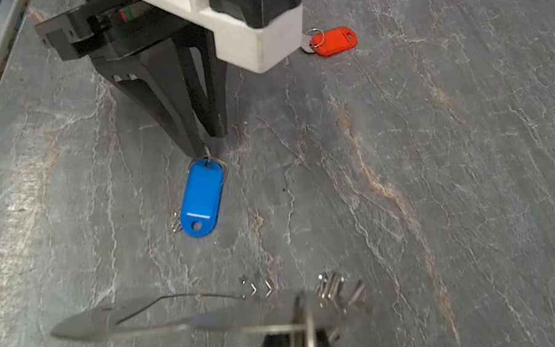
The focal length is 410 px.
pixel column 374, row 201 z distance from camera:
30.1 centimeters.
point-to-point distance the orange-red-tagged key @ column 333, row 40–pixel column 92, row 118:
20.2 centimeters.
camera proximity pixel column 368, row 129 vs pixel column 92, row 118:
Pixel column 92, row 118.
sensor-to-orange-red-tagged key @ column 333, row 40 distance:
35.3 centimeters.
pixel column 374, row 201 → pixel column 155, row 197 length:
15.0 centimeters.
